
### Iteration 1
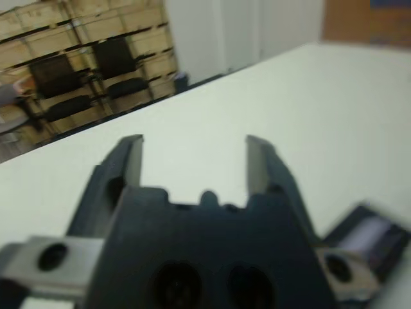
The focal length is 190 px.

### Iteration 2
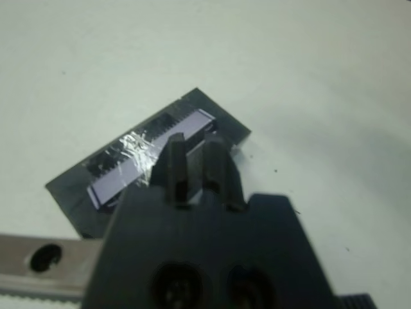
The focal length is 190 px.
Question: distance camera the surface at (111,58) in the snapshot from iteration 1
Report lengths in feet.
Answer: Somewhere near 7 ft.

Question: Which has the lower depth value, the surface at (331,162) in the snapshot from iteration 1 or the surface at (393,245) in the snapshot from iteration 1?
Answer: The surface at (393,245) in the snapshot from iteration 1, I think.

